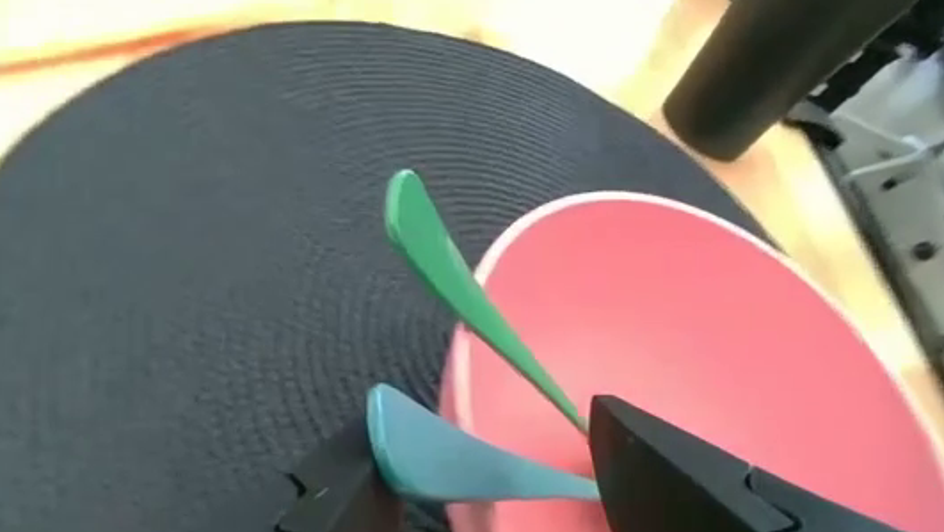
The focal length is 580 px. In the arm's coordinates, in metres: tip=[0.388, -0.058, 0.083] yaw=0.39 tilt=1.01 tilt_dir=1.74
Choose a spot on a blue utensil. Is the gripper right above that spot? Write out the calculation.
Blue utensil: at (463, 465)
Where the gripper would land: (470, 440)
Gap right in the picture ≈ -0.006 m
Gap up in the picture ≈ -0.010 m
Picture right, in the arm's axes = (cos(yaw), sin(yaw)) = (cos(0.39), sin(0.39)) = (0.925, 0.380)
Picture up, in the arm's axes = (-sin(yaw), cos(yaw)) = (-0.380, 0.925)
Move = gap right * picture right + gap up * picture up = -0.006 * (0.925, 0.380) + (-0.010) * (-0.380, 0.925) = (-0.002, -0.012) m
Target = tip + move = (0.388, -0.058) + (-0.002, -0.012) = (0.386, -0.070) m
Distance to move = sqrt((-0.002)^2 + (-0.012)^2) = 0.012 m
Lined up (within 0.02 m)? 0.012 < 0.02, so yes
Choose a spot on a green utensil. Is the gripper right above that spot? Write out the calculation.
Green utensil: at (463, 298)
Where the gripper would land: (470, 440)
Gap right in the picture ≈ -0.005 m
Gap up in the picture ≈ 0.028 m
Picture right, in the arm's axes = (cos(yaw), sin(yaw)) = (cos(0.39), sin(0.39)) = (0.925, 0.380)
Picture up, in the arm's axes = (-sin(yaw), cos(yaw)) = (-0.380, 0.925)
Move = gap right * picture right + gap up * picture up = -0.005 * (0.925, 0.380) + 0.028 * (-0.380, 0.925) = (-0.015, 0.024) m
Target = tip + move = (0.388, -0.058) + (-0.015, 0.024) = (0.373, -0.034) m
Distance to move = sqrt((-0.015)^2 + 0.024^2) = 0.028 m
Lined up (within 0.02 m)? 0.028 >= 0.02, so no
